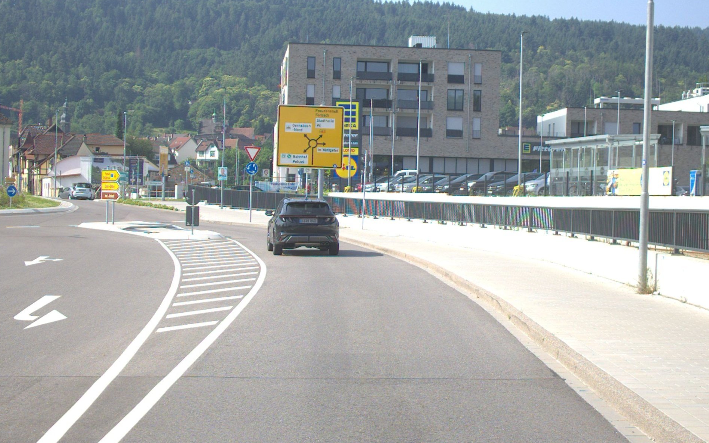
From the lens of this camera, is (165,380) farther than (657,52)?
No

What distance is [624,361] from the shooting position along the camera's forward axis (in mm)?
11547

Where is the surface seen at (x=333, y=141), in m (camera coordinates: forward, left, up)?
(59.79, 0.96, 3.73)

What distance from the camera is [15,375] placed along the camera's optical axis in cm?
1099

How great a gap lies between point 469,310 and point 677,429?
968 cm

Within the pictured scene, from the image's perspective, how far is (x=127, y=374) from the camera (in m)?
11.1

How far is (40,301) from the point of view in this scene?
18.5 meters

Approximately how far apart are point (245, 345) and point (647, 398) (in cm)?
505

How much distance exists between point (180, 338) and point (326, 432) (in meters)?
5.79

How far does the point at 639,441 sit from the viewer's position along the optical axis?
831 centimetres

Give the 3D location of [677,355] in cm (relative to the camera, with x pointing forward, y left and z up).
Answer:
(1203, -304, -125)

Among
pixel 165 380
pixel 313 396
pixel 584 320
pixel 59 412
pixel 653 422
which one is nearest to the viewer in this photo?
pixel 653 422

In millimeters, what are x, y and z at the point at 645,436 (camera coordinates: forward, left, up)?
(8503, -1931, -1421)

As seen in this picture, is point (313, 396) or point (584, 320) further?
point (584, 320)

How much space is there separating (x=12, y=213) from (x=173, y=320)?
164 feet

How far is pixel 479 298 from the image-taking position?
2006 cm

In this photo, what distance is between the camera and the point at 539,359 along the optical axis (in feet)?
41.0

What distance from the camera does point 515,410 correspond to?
950 cm

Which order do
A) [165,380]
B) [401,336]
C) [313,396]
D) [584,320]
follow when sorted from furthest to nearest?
1. [584,320]
2. [401,336]
3. [165,380]
4. [313,396]

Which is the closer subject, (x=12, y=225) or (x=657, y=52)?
(x=657, y=52)

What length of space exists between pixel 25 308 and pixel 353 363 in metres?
6.98

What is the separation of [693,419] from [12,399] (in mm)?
4971

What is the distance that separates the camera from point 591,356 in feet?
39.3
